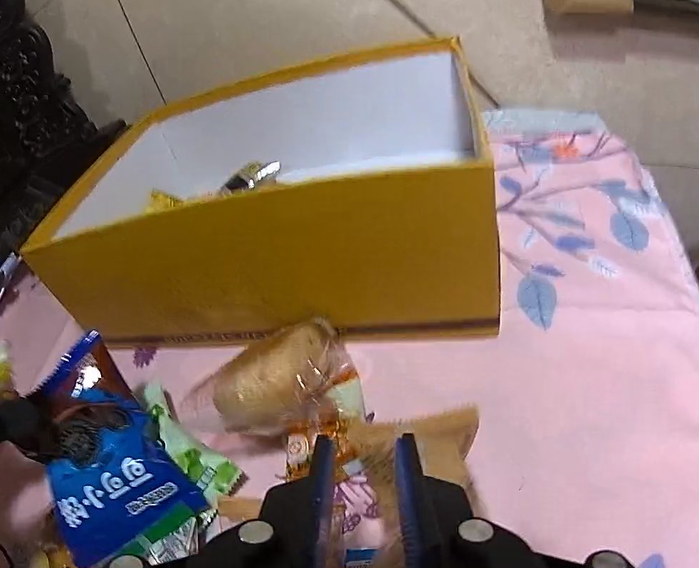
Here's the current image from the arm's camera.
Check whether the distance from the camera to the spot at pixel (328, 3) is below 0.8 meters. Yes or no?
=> yes
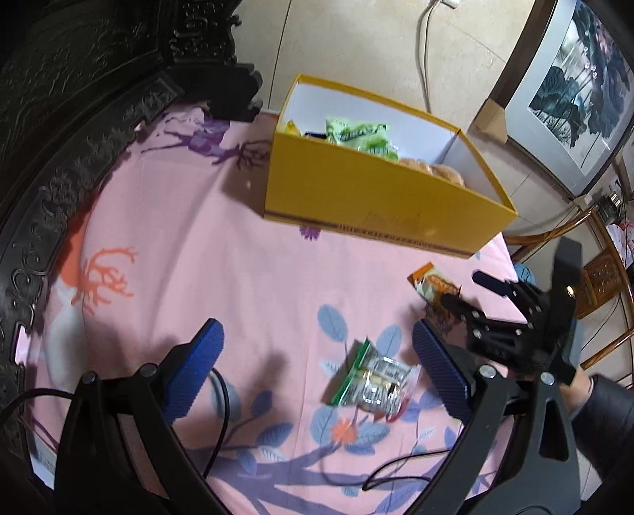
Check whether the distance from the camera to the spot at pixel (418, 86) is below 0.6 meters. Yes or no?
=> yes
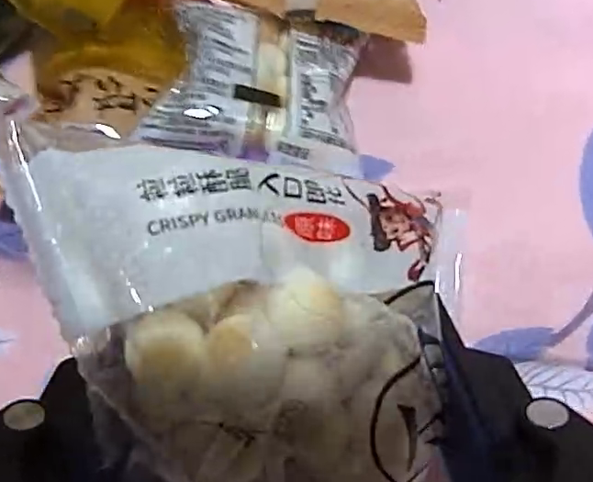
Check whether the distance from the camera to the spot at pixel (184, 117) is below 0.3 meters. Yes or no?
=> yes
